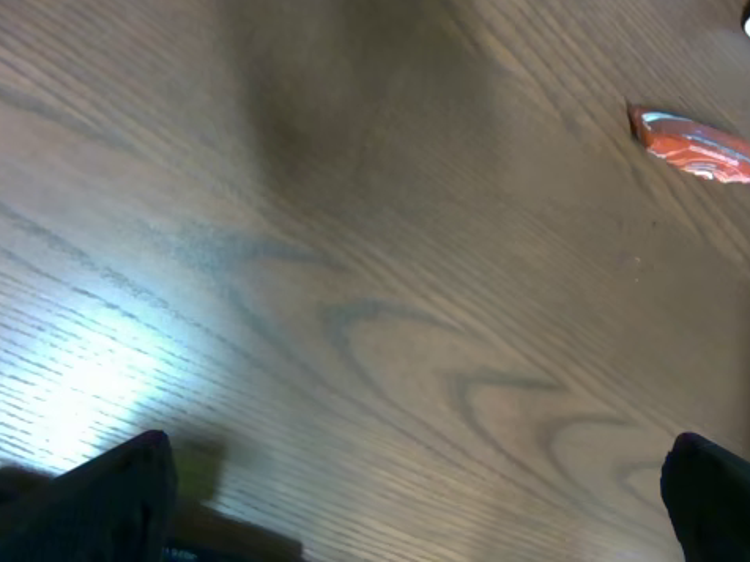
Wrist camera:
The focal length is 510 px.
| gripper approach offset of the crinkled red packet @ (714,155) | 368 mm |
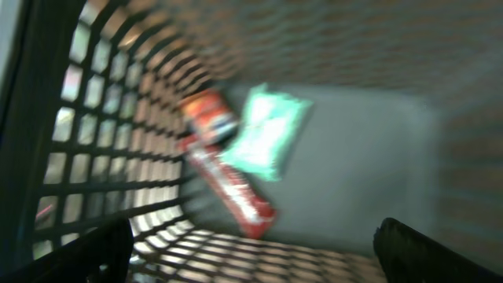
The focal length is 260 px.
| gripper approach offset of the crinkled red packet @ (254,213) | 205 mm |
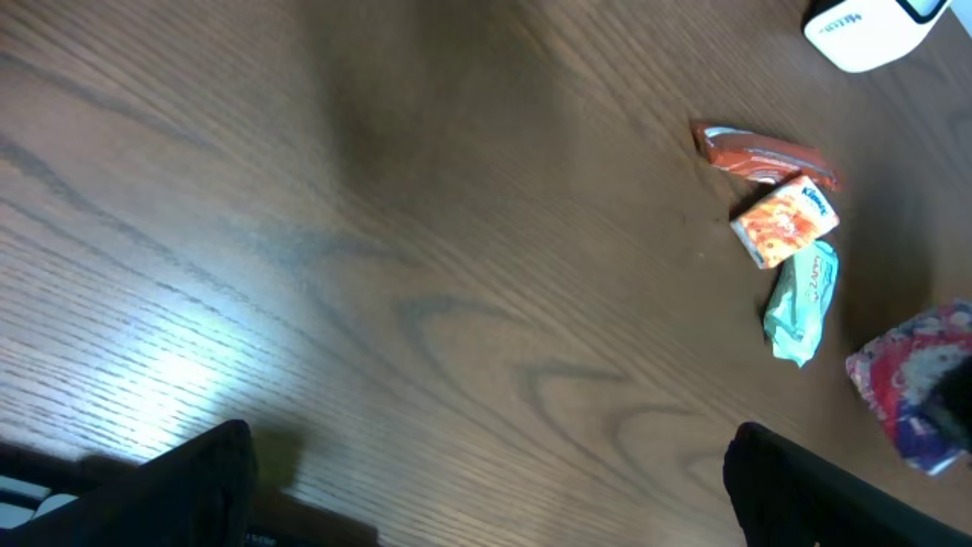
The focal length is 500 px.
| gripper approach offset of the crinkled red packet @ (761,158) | 347 mm |
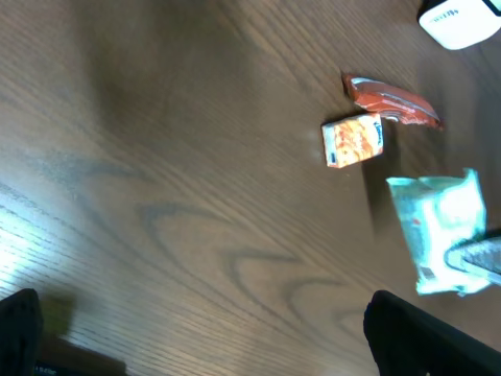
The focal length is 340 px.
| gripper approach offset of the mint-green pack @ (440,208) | 208 mm |
